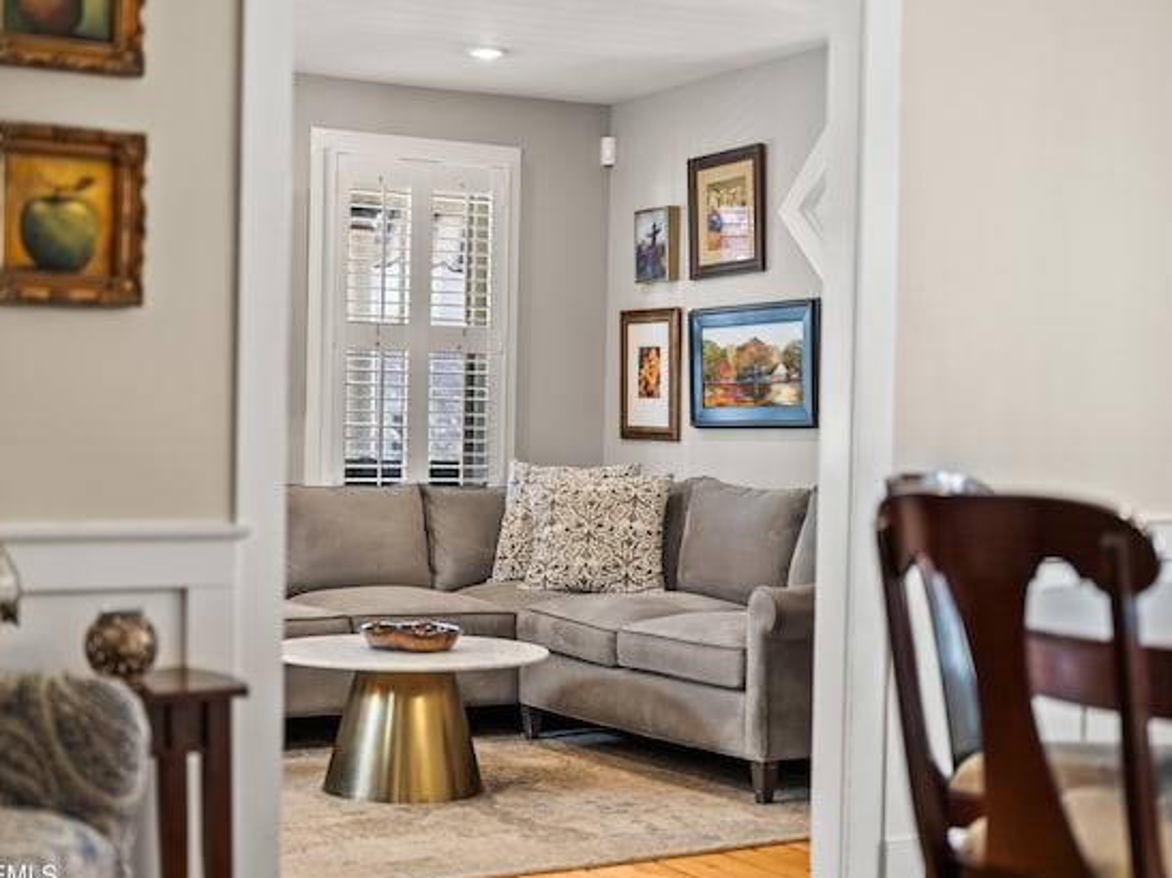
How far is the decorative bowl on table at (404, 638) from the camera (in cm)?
536.3
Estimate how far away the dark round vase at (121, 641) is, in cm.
306.1
